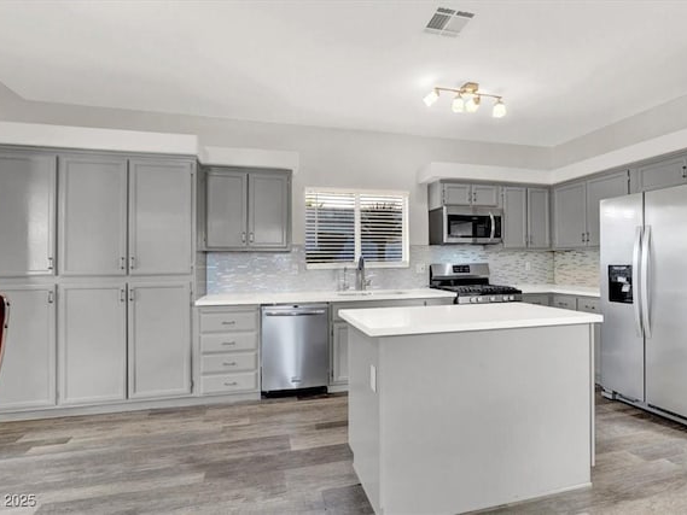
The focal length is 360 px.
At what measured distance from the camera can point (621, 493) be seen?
1.97 m

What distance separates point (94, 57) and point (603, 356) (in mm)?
5060

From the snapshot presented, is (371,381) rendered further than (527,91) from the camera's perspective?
No

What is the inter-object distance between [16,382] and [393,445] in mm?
3224

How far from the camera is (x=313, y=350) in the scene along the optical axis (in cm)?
357

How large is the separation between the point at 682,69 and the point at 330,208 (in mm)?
3415

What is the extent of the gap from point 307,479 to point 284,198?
8.61 ft

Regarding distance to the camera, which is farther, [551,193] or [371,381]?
[551,193]

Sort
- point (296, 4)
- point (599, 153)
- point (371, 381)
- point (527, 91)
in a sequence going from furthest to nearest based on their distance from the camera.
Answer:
point (599, 153) → point (527, 91) → point (296, 4) → point (371, 381)

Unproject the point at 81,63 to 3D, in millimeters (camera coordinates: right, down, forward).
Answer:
(-2070, -1538, 2946)

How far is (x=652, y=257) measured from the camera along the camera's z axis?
2.89 m

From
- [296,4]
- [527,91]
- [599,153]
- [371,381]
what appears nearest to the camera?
[371,381]

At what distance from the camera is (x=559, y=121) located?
406 cm

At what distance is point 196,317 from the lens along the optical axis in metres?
3.39

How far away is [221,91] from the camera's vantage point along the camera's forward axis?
340cm

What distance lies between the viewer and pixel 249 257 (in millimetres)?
4090

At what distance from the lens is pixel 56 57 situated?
2.87m

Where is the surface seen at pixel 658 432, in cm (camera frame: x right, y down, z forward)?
(236, 131, 266)

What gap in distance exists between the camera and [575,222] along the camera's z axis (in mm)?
4300

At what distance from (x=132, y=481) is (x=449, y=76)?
145 inches

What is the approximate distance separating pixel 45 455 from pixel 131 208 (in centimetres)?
192

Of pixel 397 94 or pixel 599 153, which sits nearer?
pixel 397 94

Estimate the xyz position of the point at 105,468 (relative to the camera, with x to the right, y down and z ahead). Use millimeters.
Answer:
(-1496, 1331, 2341)
